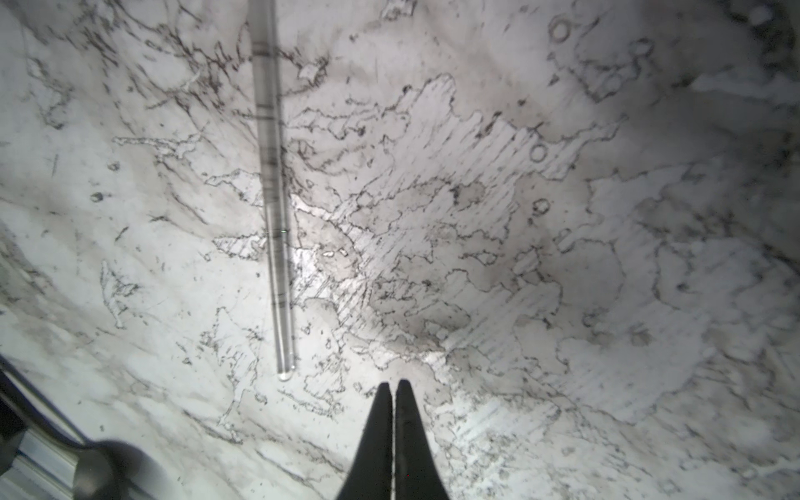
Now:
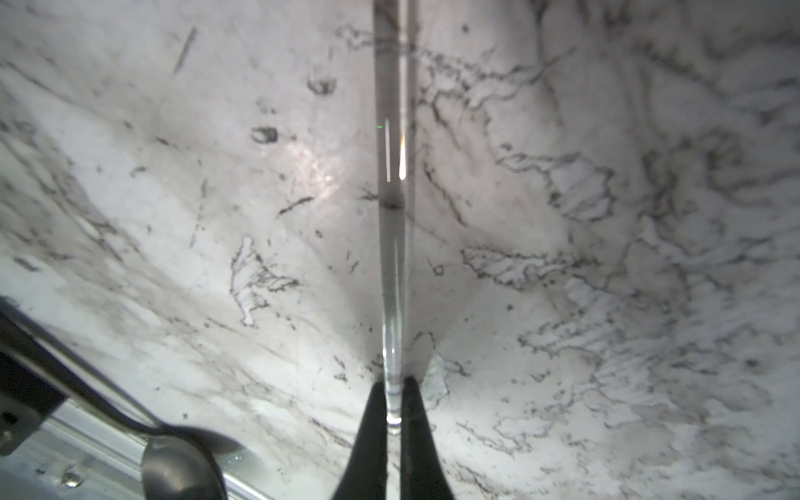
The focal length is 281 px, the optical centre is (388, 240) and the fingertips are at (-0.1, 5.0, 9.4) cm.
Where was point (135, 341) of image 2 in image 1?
[60, 359]
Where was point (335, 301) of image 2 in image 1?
[161, 295]
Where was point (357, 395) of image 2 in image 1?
[203, 377]
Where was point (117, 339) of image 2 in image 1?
[50, 360]
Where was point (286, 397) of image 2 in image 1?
[160, 391]
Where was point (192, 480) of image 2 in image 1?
[102, 488]
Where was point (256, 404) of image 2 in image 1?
[143, 403]
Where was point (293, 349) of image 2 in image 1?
[151, 342]
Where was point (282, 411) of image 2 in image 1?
[161, 405]
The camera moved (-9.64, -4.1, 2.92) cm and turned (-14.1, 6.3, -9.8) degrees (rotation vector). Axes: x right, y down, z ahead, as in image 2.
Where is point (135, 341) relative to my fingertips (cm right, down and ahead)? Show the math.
Match in image 1: (60, 359)
Lens distortion: small
Without the rotation = (60, 359) rotated by (14.1, -6.3, 9.8) degrees = (-15, 232)
Parallax in x = -15 - 135 = -150 px
Pixels from centre = -15 - 388 = -403 px
Depth = (focal length * move right - pixels from centre * move ahead) / parallax = (281 * (-9.64) - (-403) * 2.92) / (-150) = (-2708.84 - (-1176.76)) / (-150) = -1532.08 / (-150) = 10.2 cm
Right of the camera ≈ -9.2 cm
Down from the camera ≈ 3.5 cm
Offset = (right, down, depth) - fingertips = (-9.2, 3.5, 10.2) - (-0.1, 5.0, 9.4) = (-9.1, -1.5, 0.8) cm
Would closing now pinch that exact spot? no
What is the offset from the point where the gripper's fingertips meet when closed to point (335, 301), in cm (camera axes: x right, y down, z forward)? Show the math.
Match in image 1: (161, 295)
Lens distortion: small
Without the rotation = (161, 295) rotated by (14.1, -6.3, 9.8) degrees = (104, 181)
Parallax in x = 104 - 335 = -231 px
Pixels from centre = 104 - 388 = -284 px
Depth = (focal length * move right - pixels from centre * move ahead) / parallax = (281 * (-9.64) - (-284) * 2.92) / (-231) = (-2708.84 - (-829.28)) / (-231) = -1879.56 / (-231) = 8.1 cm
Right of the camera ≈ -1.5 cm
Down from the camera ≈ 1.6 cm
Offset = (right, down, depth) - fingertips = (-1.5, 1.6, 8.1) - (-0.1, 5.0, 9.4) = (-1.4, -3.4, -1.3) cm
Would closing now pinch that exact spot? no
